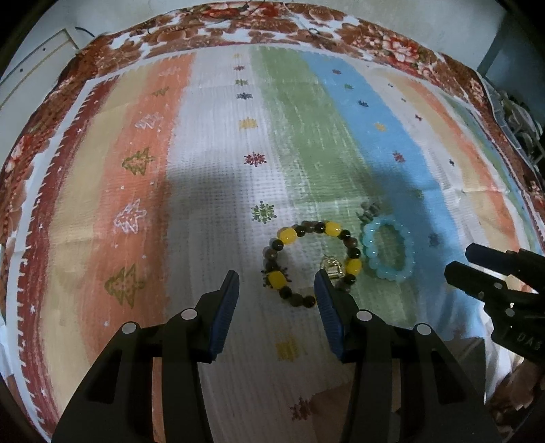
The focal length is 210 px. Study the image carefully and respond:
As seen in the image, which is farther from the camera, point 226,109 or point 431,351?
point 226,109

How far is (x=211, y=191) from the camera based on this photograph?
0.616 ft

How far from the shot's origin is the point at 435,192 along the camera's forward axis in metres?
0.225

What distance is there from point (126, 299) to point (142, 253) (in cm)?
4.4

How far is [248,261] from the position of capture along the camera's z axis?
165mm

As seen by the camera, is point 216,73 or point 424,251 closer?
point 424,251

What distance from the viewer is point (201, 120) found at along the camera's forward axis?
22.5 cm

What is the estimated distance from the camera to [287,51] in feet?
1.139

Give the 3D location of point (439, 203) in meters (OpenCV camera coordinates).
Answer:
(0.219, -0.029, 0.218)

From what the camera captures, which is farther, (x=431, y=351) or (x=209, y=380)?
(x=209, y=380)

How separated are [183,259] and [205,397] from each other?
0.375ft

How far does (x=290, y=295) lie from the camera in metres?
0.153

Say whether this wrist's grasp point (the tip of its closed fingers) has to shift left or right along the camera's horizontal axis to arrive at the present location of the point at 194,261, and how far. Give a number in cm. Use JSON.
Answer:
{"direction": "left", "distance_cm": 6.6}

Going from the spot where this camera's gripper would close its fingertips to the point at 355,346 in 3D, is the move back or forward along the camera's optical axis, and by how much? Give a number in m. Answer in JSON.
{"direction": "back", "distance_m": 0.067}

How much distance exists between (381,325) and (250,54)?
478mm

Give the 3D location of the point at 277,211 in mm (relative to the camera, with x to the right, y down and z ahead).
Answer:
(1, -12, 186)

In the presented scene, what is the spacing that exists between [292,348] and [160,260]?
128 mm

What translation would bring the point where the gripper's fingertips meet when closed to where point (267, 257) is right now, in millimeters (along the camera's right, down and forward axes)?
(-7, -9, 37)

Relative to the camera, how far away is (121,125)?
0.215m

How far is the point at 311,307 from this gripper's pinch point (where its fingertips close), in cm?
4.7

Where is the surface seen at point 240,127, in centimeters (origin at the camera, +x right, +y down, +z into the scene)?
(-4.1, -11.5, 22.6)

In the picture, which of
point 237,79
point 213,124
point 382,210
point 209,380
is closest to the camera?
point 209,380

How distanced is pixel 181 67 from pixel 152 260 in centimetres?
36.8

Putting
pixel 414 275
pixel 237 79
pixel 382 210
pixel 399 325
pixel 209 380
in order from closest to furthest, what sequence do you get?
1. pixel 209 380
2. pixel 399 325
3. pixel 414 275
4. pixel 382 210
5. pixel 237 79

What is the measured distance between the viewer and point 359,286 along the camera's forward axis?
16.6cm

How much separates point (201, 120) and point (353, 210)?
0.205 metres

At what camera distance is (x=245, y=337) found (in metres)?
0.138
